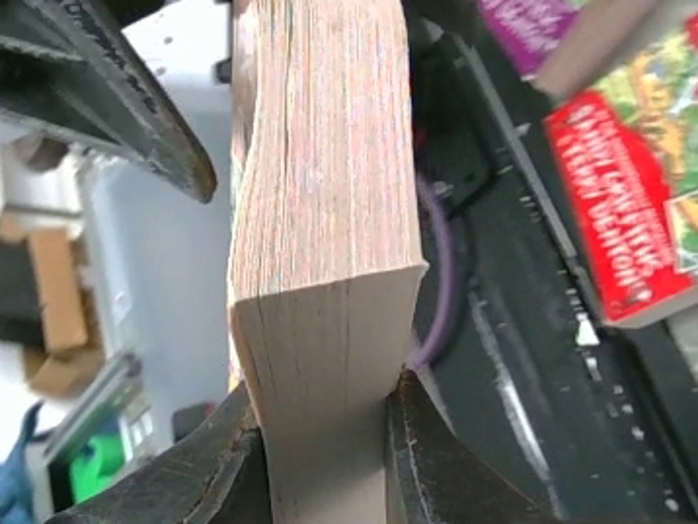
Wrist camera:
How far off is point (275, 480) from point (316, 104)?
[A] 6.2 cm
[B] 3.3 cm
A
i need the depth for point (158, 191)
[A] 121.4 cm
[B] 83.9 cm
B
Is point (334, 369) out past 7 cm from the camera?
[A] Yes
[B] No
A
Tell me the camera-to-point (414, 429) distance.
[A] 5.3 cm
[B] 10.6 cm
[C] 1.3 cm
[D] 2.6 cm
B
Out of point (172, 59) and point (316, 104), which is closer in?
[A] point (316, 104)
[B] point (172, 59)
A
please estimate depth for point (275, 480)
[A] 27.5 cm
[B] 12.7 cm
B
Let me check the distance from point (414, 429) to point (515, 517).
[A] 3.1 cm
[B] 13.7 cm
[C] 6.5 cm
A
